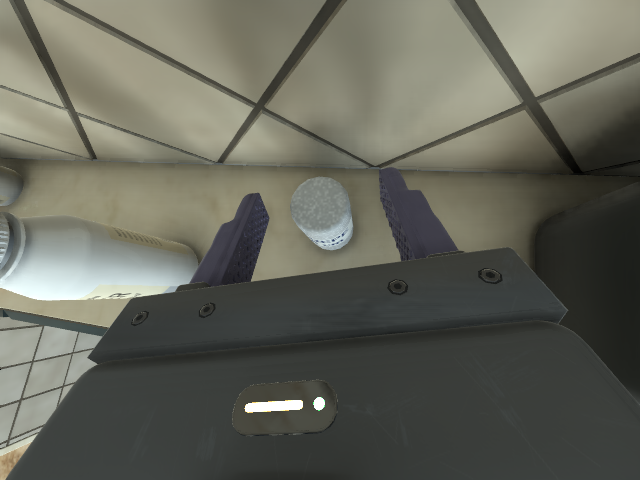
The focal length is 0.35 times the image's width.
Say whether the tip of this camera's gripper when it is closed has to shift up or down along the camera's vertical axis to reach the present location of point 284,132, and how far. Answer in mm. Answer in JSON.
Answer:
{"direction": "up", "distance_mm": 47}

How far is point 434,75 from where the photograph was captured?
0.113 m

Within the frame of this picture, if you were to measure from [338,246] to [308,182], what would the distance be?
0.060 m

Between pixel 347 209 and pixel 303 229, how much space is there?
0.092ft

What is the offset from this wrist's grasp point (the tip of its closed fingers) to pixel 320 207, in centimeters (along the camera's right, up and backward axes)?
(0.0, -0.8, 0.8)

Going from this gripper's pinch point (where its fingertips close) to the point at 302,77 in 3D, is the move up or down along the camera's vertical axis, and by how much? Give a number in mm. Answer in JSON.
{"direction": "up", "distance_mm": 54}

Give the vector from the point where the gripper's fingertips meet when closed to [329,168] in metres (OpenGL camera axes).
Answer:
(0.008, 0.035, -0.062)

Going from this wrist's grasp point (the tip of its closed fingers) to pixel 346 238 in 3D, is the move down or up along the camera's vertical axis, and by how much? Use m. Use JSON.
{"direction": "down", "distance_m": 0.026}

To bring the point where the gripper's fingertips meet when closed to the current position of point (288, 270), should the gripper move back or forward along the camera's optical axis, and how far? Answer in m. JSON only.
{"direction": "forward", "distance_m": 0.050}

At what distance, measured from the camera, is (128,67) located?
5.11 inches

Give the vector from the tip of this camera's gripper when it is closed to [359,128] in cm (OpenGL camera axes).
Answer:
(2.5, 4.4, -0.6)

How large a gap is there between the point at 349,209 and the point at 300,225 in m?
0.031

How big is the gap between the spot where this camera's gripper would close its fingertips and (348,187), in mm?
62

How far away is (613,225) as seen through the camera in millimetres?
115

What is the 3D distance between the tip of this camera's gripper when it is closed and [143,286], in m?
0.132

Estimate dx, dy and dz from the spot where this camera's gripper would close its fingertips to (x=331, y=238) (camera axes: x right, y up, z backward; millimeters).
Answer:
(7, -26, -7)

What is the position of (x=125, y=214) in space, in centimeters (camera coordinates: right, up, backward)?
(-18.9, 2.5, -23.8)

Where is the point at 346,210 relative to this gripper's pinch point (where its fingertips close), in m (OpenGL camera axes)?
(0.015, -0.010, 0.010)

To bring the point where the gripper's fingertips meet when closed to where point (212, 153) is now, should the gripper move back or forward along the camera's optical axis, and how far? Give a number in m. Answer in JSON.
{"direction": "forward", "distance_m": 0.062}

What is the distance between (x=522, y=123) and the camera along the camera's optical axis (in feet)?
0.445
